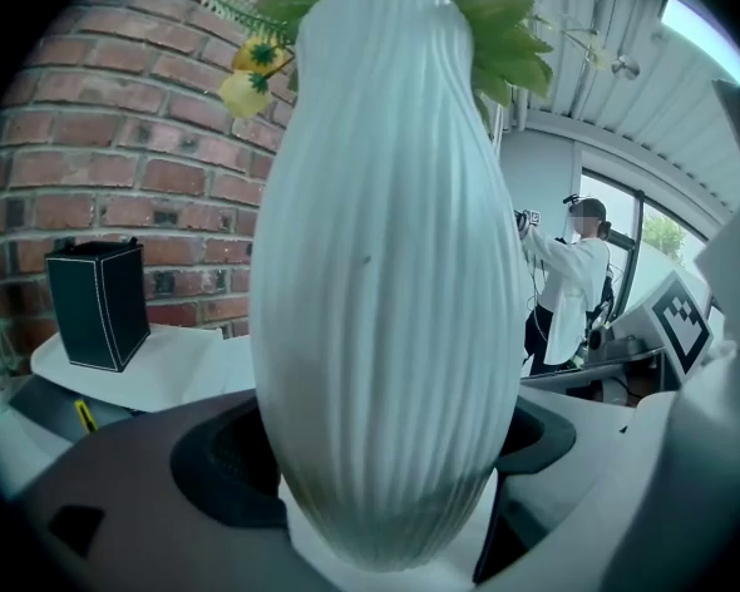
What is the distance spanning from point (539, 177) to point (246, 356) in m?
2.710

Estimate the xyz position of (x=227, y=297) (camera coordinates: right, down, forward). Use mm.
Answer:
(-302, 4, 355)

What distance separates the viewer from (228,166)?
0.868 ft

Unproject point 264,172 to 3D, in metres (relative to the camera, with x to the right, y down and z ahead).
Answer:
(-0.219, -0.250, 0.322)

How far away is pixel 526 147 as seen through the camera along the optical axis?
4.702 feet

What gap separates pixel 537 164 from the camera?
139.2cm

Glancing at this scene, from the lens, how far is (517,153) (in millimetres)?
1492

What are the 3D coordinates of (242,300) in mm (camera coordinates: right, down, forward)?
(-286, 10, 386)

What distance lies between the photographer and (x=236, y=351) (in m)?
0.319

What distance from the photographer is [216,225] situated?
291 mm

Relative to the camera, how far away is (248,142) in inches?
10.66

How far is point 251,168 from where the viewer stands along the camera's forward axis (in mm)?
300

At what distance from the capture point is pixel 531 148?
1404 mm
